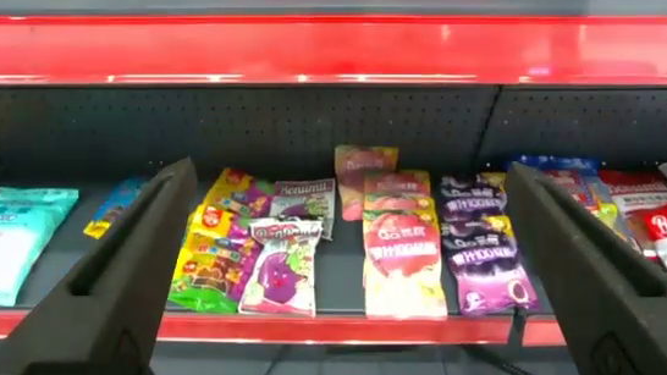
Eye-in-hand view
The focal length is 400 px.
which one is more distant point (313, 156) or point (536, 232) point (313, 156)
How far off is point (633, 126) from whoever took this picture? about 69.4 cm
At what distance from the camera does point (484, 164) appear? about 73.0 cm
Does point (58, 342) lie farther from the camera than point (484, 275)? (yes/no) no
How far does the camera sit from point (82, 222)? about 63.8 cm
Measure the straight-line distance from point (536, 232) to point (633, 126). about 74.7 cm
